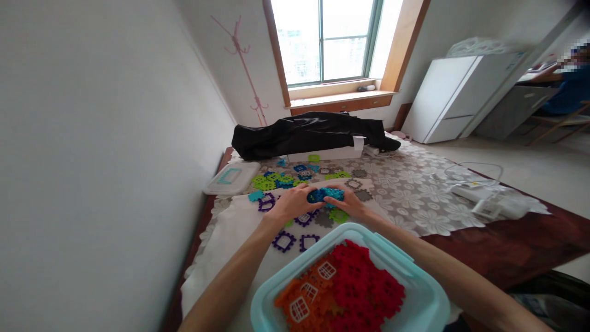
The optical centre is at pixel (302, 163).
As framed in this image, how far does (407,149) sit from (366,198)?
482 mm

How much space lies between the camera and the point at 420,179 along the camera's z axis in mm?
548

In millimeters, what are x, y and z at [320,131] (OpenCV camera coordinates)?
(72, -171, 582)

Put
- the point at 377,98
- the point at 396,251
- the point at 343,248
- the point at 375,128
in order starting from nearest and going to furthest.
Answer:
the point at 396,251, the point at 343,248, the point at 375,128, the point at 377,98

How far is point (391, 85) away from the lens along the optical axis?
2.02 meters

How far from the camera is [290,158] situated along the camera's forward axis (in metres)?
0.72

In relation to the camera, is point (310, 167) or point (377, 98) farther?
point (377, 98)

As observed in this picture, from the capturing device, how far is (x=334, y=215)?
44.0 cm

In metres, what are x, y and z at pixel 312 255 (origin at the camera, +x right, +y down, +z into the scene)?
(0.018, 0.219, 0.262)

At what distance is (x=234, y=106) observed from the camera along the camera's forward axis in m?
1.45

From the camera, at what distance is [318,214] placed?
0.45 metres

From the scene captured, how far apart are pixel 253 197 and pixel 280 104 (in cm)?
159.0

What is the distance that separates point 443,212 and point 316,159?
1.613 feet

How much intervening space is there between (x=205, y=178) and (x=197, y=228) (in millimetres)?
282

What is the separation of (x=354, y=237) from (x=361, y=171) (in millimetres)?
363

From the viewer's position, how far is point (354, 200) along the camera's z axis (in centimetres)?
40.1

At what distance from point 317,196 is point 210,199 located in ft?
1.38

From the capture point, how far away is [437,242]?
0.36 metres

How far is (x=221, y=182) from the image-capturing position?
0.63 meters

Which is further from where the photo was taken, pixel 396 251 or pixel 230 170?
pixel 230 170

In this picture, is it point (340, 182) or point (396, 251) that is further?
point (340, 182)

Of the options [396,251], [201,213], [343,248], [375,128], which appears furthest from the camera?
[375,128]

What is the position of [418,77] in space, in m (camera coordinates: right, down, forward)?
(1.507, -1.478, 1.898)
